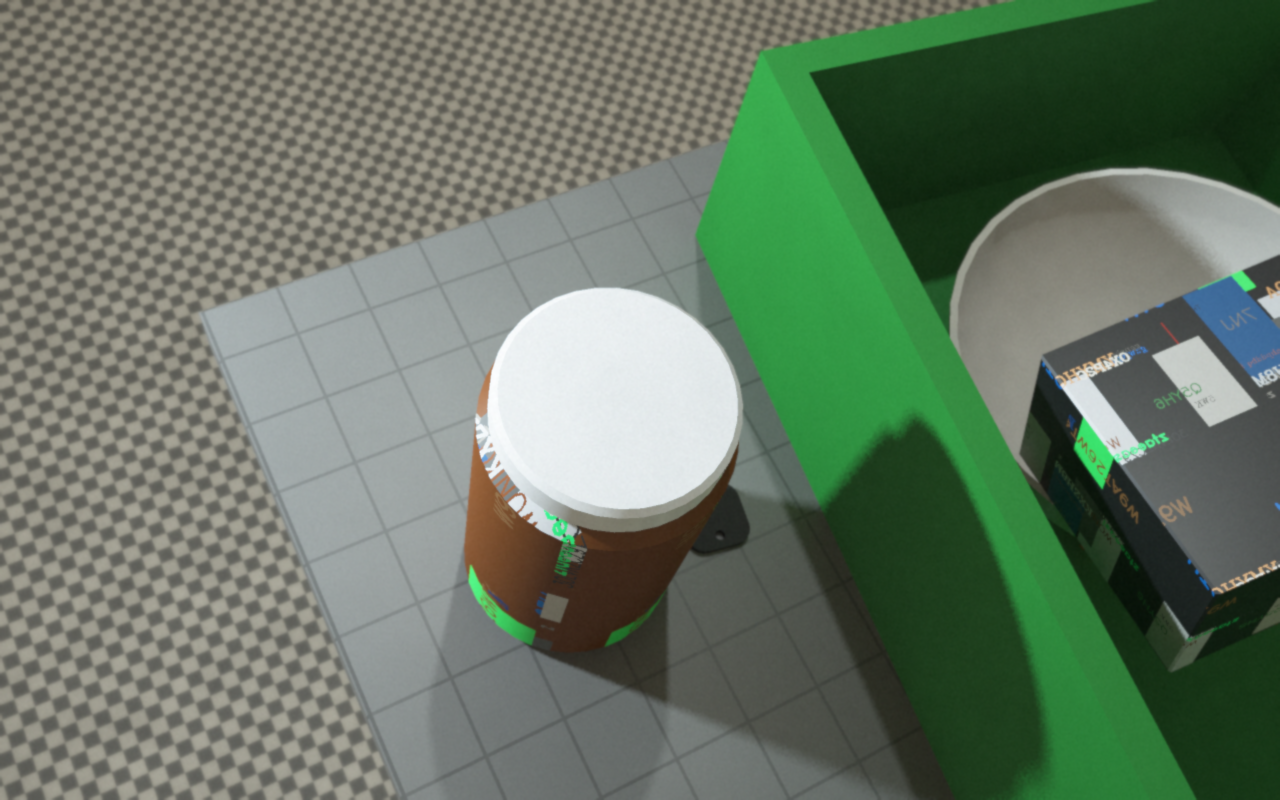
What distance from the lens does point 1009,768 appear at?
409mm

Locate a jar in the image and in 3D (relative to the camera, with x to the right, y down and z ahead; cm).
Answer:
(596, 465), at (-1.2, 1.8, 33.4)

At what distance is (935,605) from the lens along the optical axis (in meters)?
0.43

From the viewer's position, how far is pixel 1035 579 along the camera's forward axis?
0.36 meters

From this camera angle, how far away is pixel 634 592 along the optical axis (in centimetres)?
39.1

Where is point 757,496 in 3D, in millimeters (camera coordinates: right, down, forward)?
(48, 39, 494)

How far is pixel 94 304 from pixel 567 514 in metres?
1.28

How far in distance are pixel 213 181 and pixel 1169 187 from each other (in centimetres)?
129.3

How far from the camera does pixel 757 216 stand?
47.9 cm

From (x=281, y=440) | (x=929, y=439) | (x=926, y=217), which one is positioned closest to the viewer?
(x=929, y=439)

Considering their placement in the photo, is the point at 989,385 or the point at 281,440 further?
the point at 989,385

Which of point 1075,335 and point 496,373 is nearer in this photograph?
point 496,373

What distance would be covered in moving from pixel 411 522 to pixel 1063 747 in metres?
0.24

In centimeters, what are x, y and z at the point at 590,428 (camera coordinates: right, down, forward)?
(-1.4, 0.8, 33.9)

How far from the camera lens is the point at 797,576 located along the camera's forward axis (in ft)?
1.58

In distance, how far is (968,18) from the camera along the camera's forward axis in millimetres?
463

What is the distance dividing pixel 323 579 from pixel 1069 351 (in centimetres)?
27.7

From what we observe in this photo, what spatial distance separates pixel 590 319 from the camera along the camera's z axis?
1.162ft
